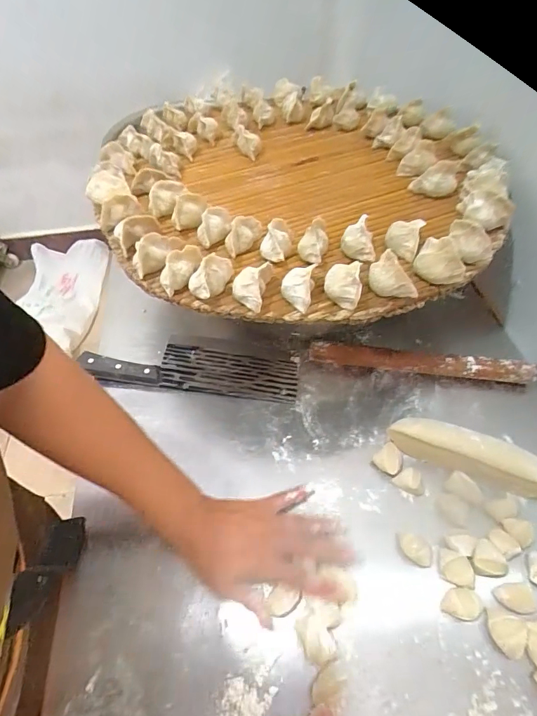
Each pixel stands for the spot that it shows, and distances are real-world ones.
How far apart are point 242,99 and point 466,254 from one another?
46.3 cm

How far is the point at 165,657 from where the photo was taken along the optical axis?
377mm

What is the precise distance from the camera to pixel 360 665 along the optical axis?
369 mm

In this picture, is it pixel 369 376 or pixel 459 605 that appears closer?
pixel 459 605

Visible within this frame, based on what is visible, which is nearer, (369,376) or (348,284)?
(348,284)

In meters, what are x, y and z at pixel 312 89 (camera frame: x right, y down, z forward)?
(0.072, -0.436, 0.661)

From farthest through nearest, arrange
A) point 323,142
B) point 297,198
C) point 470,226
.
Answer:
point 323,142
point 297,198
point 470,226

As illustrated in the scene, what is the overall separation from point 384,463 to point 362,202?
0.321 meters

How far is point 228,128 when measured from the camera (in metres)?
0.618

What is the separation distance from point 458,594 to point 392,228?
380 mm

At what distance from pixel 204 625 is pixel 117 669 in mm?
84

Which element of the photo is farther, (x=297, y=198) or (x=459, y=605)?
(x=297, y=198)

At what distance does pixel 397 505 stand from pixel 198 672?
0.256 metres

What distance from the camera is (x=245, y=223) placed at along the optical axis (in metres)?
0.455

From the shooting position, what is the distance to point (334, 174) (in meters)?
0.554

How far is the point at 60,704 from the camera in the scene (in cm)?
35.7

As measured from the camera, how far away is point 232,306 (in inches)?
16.54

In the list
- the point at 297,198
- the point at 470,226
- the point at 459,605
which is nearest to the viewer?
the point at 459,605

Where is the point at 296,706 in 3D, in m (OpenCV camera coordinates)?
(0.024, 0.300, 0.350)

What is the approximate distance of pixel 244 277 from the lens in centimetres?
41.4

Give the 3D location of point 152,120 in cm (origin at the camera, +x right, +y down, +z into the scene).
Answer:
(-17.1, -34.8, 59.6)

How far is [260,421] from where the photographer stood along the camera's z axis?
1.726 feet

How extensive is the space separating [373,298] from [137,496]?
0.299 meters
